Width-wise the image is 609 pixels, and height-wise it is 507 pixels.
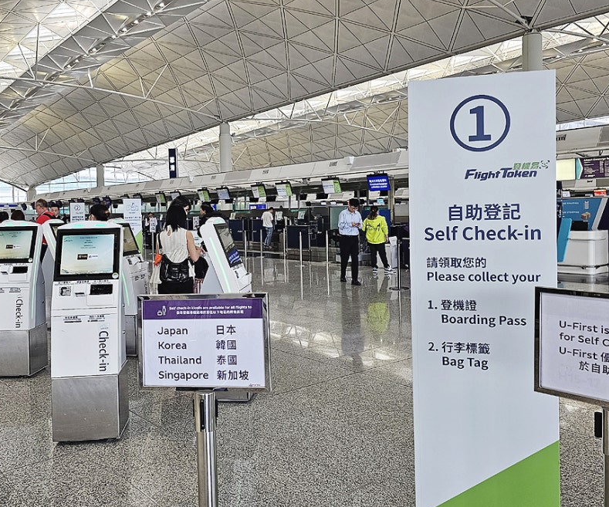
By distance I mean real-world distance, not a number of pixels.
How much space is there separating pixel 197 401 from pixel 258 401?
2.92m

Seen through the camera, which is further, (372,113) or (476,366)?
(372,113)

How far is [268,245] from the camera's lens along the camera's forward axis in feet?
81.4

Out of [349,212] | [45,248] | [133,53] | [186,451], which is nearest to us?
[186,451]

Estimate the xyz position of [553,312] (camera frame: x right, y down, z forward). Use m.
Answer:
(0.91, 0.22, 2.13)

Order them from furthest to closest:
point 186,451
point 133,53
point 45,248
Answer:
point 133,53, point 45,248, point 186,451

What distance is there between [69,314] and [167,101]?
29976 mm

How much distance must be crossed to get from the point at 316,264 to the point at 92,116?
27823mm

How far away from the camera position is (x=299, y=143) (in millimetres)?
47896

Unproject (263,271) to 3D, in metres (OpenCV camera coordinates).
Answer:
(-1.19, 0.52, 16.64)

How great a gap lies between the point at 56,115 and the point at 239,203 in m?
22.8

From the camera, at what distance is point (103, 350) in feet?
14.5

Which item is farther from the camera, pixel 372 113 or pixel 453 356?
pixel 372 113

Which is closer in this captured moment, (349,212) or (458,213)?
(458,213)

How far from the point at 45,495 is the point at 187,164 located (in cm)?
5873

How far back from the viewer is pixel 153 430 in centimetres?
463

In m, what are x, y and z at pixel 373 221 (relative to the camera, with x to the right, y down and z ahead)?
(1.63, -0.77, 13.64)

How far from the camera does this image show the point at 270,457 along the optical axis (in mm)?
3998

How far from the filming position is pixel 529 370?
8.71 ft

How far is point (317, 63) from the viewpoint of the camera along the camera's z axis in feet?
78.2

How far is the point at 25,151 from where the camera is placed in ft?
178

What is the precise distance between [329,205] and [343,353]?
607 inches

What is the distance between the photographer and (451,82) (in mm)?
2672
